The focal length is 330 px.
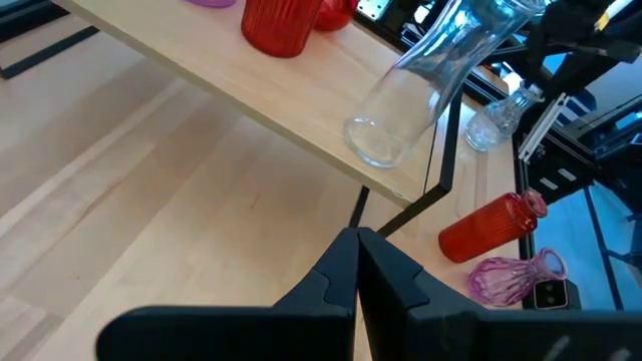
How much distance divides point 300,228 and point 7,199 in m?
0.266

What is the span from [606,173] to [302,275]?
2.695 ft

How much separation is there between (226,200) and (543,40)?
20.15 inches

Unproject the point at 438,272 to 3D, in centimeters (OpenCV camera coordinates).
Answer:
(15.2, 11.7, 42.7)

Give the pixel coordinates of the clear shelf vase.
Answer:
[426, 75]

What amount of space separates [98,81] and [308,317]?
1.436 ft

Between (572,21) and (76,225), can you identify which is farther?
(572,21)

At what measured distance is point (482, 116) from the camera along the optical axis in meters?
0.577

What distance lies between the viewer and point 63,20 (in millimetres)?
387

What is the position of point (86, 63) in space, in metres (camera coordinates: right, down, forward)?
(-0.274, -0.139, 0.371)

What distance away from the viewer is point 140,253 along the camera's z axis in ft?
0.969

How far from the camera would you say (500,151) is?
64.6 centimetres

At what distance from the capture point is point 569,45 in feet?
1.522

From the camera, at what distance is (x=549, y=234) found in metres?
2.204

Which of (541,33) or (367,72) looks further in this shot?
(541,33)

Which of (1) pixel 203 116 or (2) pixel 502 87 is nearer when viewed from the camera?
(1) pixel 203 116

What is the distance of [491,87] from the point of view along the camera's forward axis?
0.748 meters

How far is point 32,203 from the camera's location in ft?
0.921
